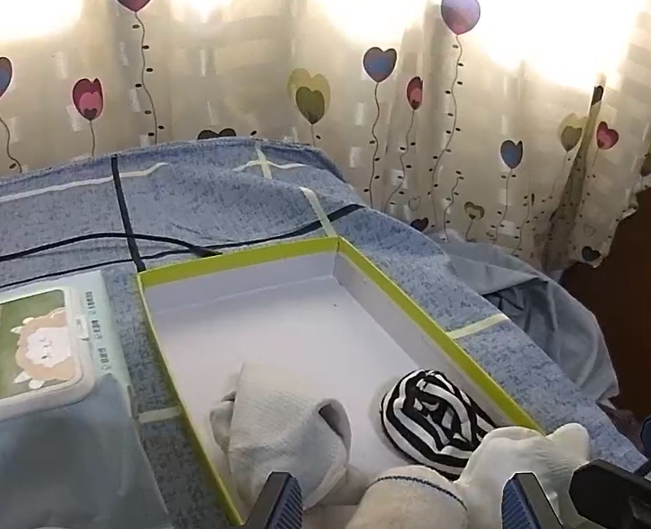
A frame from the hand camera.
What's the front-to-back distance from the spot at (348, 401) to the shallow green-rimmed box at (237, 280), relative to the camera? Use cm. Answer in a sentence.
With the spot at (348, 401) set to zero depth, the shallow green-rimmed box at (237, 280) sits at 6.3 cm.
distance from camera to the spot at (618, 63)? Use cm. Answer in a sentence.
From where the picture was taken, the spot at (618, 63) is about 70.2 cm away.
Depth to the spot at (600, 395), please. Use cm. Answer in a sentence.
Measured from the camera, the spot at (600, 395) is 65.7 cm away.
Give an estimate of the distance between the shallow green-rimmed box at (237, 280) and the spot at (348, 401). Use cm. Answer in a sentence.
The spot at (348, 401) lies at a distance from the shallow green-rimmed box at (237, 280) of about 11.7 cm.
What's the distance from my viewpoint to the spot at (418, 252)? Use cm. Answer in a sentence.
From the viewpoint of this photo, the spot at (418, 252) is 42.9 cm away.
